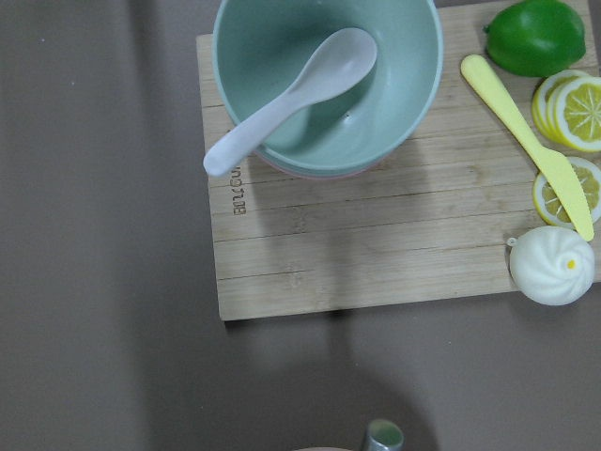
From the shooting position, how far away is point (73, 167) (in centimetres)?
37.2

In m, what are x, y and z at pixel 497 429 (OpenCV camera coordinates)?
(0.156, 0.164, 0.346)

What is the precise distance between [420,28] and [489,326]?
23.4 cm

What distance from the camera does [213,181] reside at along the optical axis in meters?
0.356

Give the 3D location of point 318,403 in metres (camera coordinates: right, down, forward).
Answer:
(0.014, 0.145, 0.352)

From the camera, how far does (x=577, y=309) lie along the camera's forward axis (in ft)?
1.149

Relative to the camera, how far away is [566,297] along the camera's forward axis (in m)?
0.315

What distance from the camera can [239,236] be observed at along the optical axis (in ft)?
1.155

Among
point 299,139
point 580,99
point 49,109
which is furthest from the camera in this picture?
point 49,109

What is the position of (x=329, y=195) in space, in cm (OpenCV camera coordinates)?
(2.2, -2.3, 35.3)

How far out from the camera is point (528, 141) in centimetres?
34.5

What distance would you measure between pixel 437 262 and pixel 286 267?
0.394 feet

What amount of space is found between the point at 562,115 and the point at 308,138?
0.670 ft

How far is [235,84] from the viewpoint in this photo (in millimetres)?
270

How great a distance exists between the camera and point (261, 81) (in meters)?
0.294

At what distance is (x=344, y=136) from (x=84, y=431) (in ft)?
1.035

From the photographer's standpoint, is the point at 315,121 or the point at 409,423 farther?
the point at 409,423

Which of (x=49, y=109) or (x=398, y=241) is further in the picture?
(x=49, y=109)

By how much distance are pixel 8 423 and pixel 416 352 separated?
0.342m

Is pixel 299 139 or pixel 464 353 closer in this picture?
pixel 299 139

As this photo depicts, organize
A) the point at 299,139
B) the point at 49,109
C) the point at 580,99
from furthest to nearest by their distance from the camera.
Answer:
the point at 49,109
the point at 580,99
the point at 299,139

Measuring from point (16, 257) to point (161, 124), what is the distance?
167 millimetres

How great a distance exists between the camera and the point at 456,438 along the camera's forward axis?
1.137 ft
